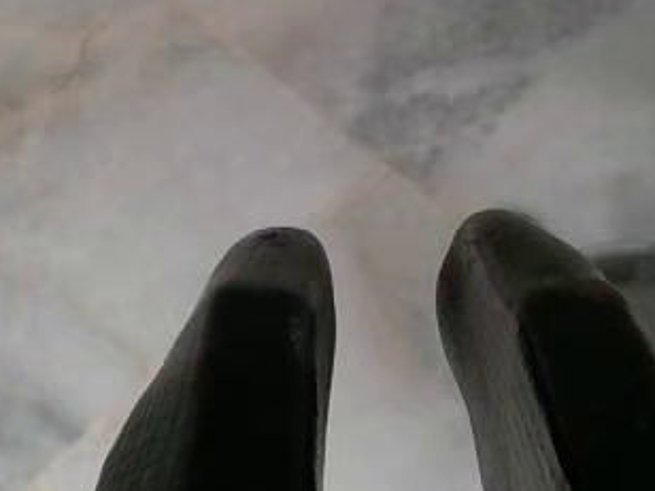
> How far are the point at column 413, row 179 and the point at column 260, row 79 from each other?
A. 14 cm
B. 9 cm
C. 5 cm
A. 14 cm
> Could you estimate how far the point at column 607, row 49 is from the camera?
A. 130 cm
B. 63 cm
B. 63 cm
> The point at column 413, row 179 — depth?
A. 64 cm
B. 29 cm
A. 64 cm
> Depth estimate for the point at column 192, row 151, please.
A. 22 cm
B. 65 cm
C. 38 cm
D. 13 cm
B. 65 cm
> Find the distance between the point at column 477, row 249 and the camera.
A. 4 cm
B. 9 cm
C. 37 cm
D. 18 cm
B. 9 cm
> depth of the point at column 260, row 79
A. 39 cm
B. 65 cm
B. 65 cm
> Looking at this photo, what's the depth of the point at column 413, row 249?
A. 32 cm
B. 65 cm
C. 16 cm
D. 132 cm
B. 65 cm
> Camera-to-point at column 62, row 417 range?
A. 222 cm
B. 68 cm
C. 403 cm
D. 123 cm
B. 68 cm
